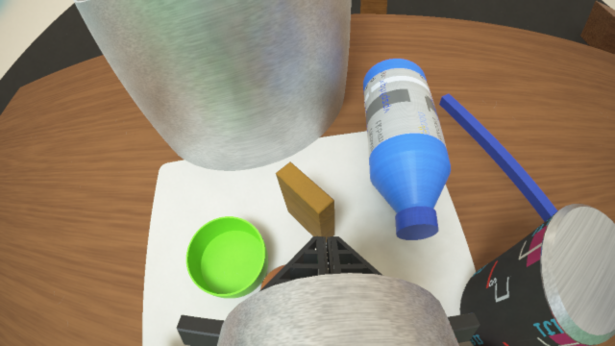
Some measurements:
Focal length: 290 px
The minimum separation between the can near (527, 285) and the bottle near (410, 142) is 4.4 cm.
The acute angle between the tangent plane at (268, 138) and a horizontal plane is 86 deg.
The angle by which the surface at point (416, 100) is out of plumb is 78 deg.
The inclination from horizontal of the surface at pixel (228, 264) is 0 deg.
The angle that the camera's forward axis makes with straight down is 34 deg.
